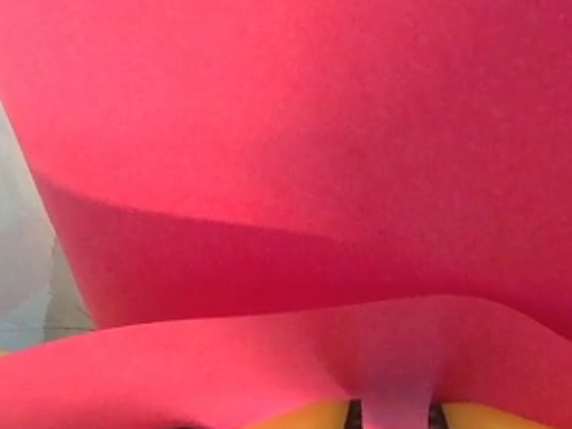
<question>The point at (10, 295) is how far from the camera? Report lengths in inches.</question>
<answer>I'd estimate 5.8 inches.</answer>
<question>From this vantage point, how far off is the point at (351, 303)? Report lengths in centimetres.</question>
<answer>Depth: 8.9 centimetres.</answer>
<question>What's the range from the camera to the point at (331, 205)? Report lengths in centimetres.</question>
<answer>8.3 centimetres.</answer>
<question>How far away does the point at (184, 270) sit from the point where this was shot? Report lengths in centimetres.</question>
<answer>The depth is 10.6 centimetres.</answer>
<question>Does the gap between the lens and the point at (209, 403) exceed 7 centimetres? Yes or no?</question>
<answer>yes</answer>
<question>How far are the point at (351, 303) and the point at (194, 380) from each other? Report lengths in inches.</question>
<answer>Just about 1.2 inches.</answer>
